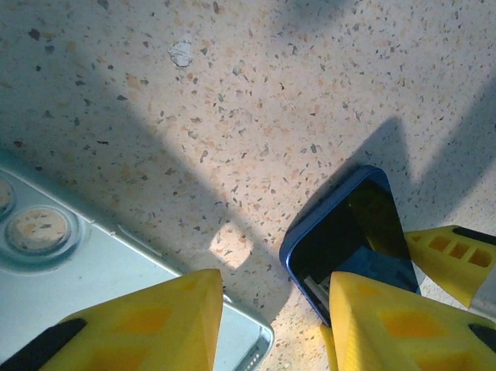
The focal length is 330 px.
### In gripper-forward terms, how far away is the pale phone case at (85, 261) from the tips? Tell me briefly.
Around 13mm forward.

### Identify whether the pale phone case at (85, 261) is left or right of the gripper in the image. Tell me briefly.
The answer is left.

